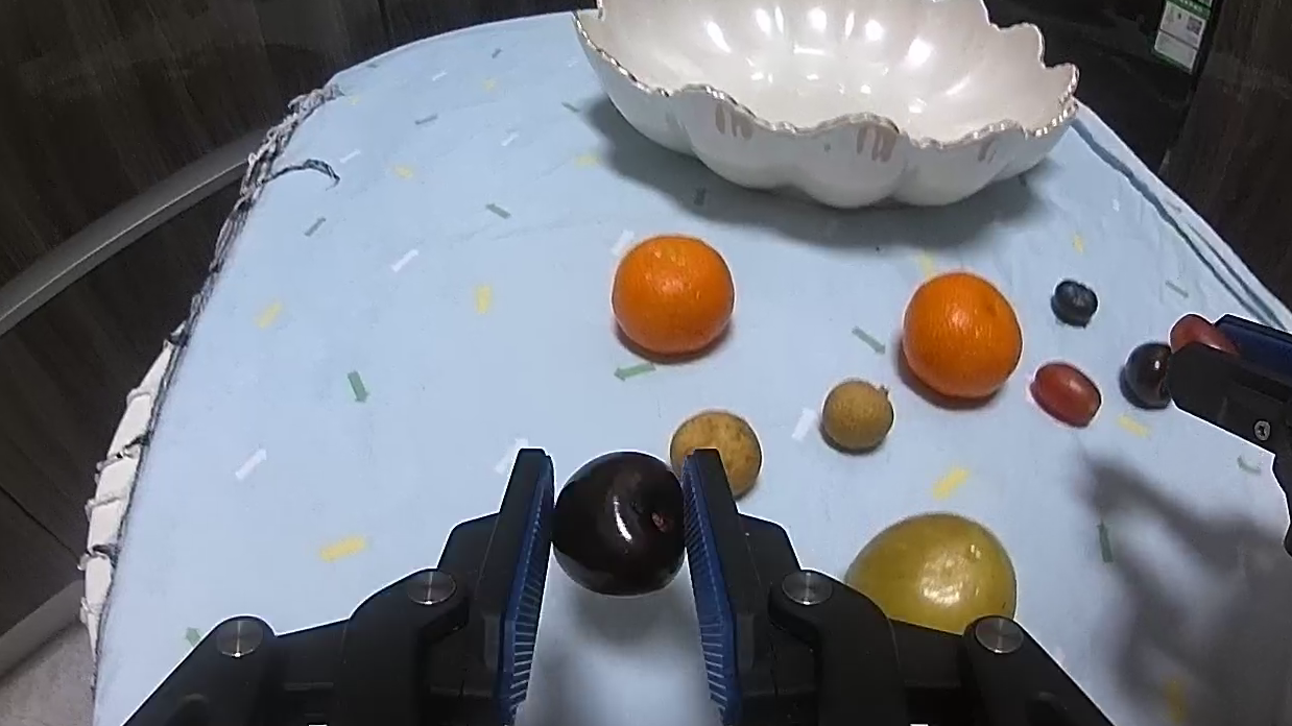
how wide would u say the orange fruit at (673, 289) is
(1) 23 millimeters (2) 83 millimeters (3) 43 millimeters
Answer: (3) 43 millimeters
How far does the camera sit from the orange fruit at (673, 289)?
(1) 218 millimeters (2) 369 millimeters
Answer: (1) 218 millimeters
Find the real distance, not the image one, between the blue cloth at (412, 317) and the orange fruit at (673, 289).
(1) 108 millimeters (2) 52 millimeters (3) 12 millimeters (4) 25 millimeters
Answer: (1) 108 millimeters
Camera-to-scalloped white bowl range?
(1) 248 millimeters (2) 392 millimeters
Answer: (2) 392 millimeters
